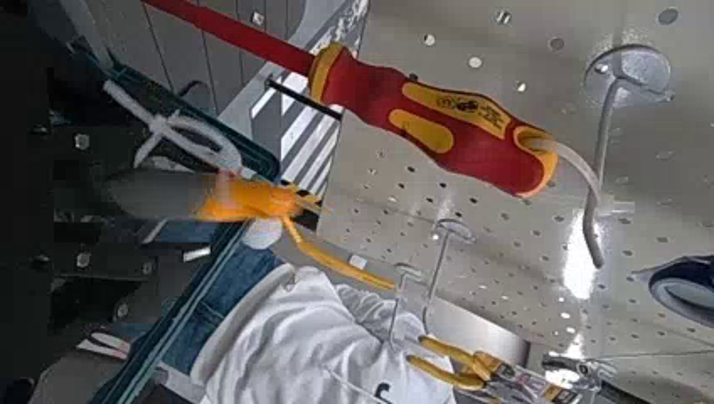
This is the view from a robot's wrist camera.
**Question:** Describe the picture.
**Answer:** A red and yellow screwdriver hangs from a hook on a perforated pale panel, with other tools, a blurry orange and grey object and someone in a white top also in view.

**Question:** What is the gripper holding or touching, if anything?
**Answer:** No gripper fingers can be clearly made out, so I can't tell whether it is holding or touching anything.

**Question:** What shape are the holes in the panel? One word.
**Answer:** Round

**Question:** In this image, which is closer: the spot at pixel (618, 246) or the spot at pixel (448, 143)? Answer in JSON.
**Answer:** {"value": "spot at pixel (448, 143)"}

**Question:** The spot at pixel (346, 172) and the screwdriver at (443, 122): which of them is farther from the lens? Answer in JSON.
**Answer:** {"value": "spot at pixel (346, 172)"}

